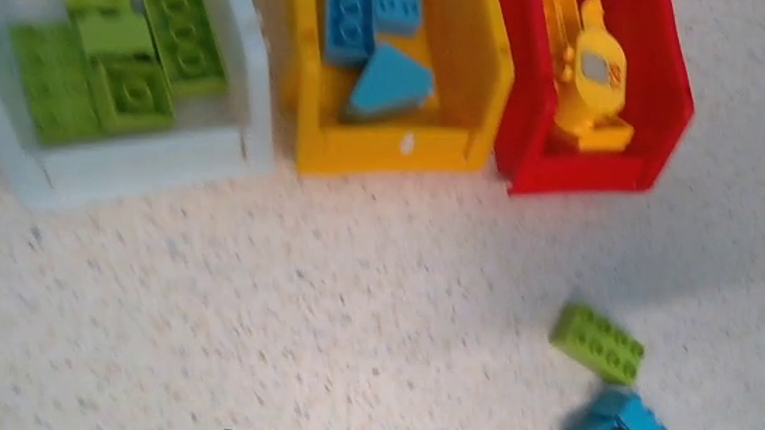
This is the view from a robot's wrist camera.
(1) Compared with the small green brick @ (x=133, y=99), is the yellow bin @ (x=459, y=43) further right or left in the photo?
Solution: right
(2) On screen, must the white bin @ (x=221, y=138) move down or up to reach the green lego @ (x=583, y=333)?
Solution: down
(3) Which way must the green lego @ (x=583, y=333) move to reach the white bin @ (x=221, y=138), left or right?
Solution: left
